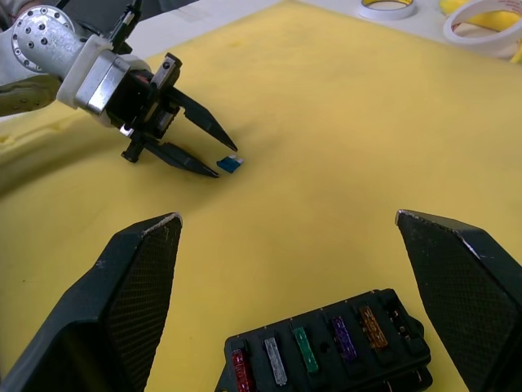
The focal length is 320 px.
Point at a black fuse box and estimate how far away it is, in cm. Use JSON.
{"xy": [357, 343], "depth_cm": 14.4}
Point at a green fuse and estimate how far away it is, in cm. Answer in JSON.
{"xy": [299, 334], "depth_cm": 14.9}
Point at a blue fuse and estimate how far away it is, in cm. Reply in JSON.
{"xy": [229, 163], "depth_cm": 28.3}
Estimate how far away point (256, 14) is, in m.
0.536
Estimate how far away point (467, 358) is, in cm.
7.0
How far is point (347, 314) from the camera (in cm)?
15.5
